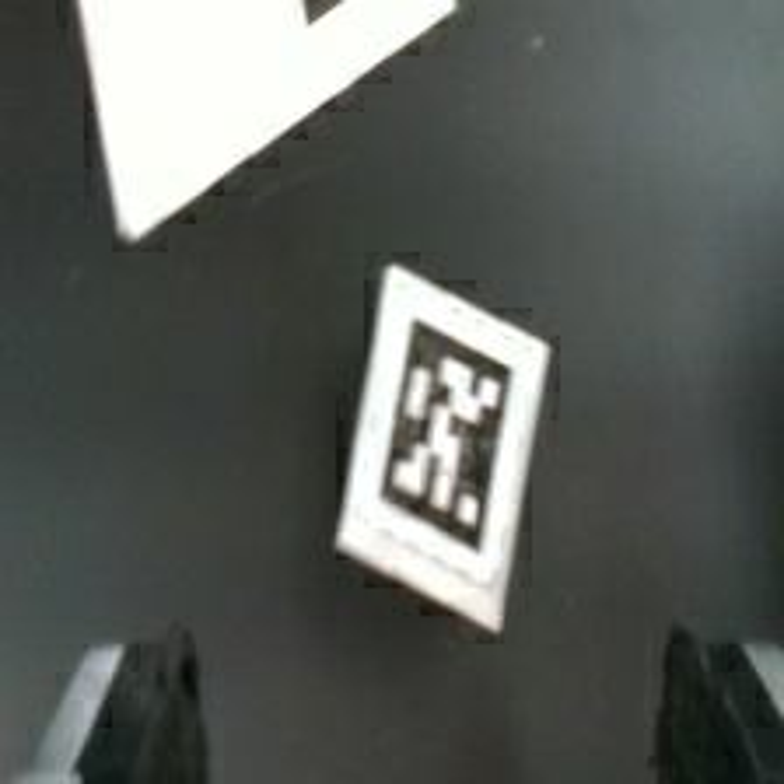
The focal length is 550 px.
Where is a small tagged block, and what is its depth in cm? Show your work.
Position in the image: (453, 390)
Endpoints: (358, 434), (527, 463)
Apparent span = sqrt((527 - 358)^2 + (463 - 434)^2) = 171 px
Actual span: about 3.1 cm
Depth = focal length * actual span / apparent span = 550 * 3.1 / 171 = 10.0 cm
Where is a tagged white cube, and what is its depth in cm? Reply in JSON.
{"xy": [187, 92], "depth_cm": 13.8}
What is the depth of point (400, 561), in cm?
10.1
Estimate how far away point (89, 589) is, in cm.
13.6
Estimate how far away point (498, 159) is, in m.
0.13
